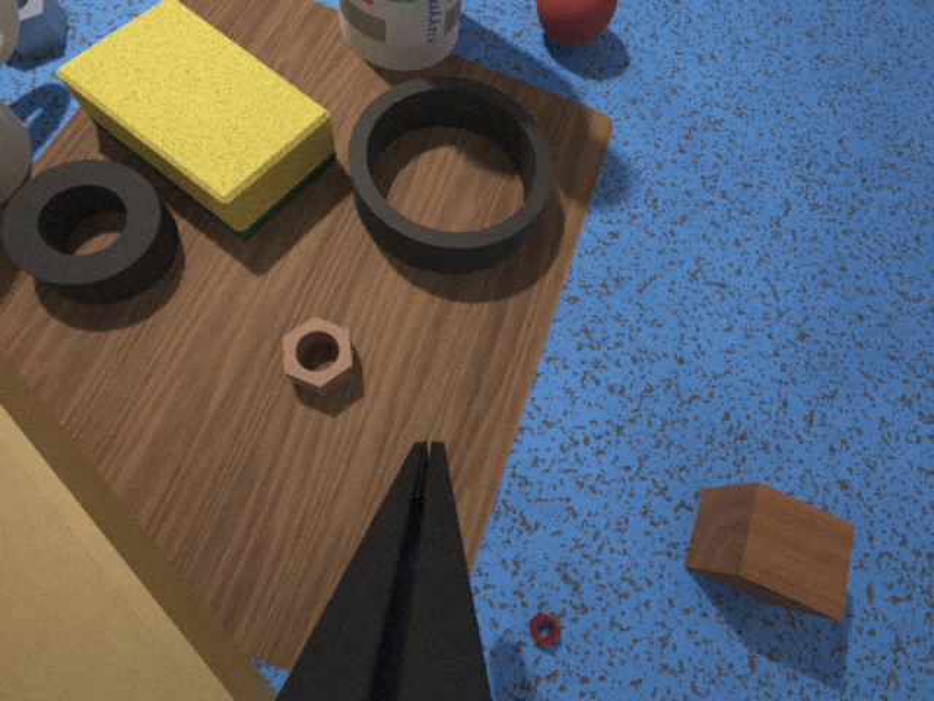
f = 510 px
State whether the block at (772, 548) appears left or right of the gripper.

Right.

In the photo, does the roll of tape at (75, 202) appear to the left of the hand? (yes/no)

Yes.

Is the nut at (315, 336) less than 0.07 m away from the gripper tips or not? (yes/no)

No.

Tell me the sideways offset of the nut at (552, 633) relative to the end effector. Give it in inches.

Right 1.7 in.

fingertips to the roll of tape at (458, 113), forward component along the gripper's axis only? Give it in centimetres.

14.9 cm.

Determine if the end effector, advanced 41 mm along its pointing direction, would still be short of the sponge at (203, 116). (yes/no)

Yes.

